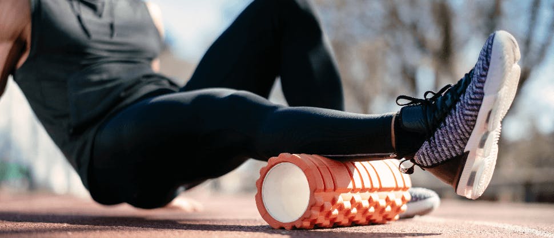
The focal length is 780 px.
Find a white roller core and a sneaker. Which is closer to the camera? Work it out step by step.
White roller core: pixel (285, 192), depth ≈ 144.3 cm
Sneaker: pixel (465, 119), depth ≈ 125.8 cm
Depths: 125.8 < 144.3
Closer to the camera: sneaker
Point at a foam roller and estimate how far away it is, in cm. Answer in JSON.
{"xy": [329, 192], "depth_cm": 136.3}
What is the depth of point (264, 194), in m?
1.436
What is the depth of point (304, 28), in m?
1.734
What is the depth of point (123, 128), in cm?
154.0
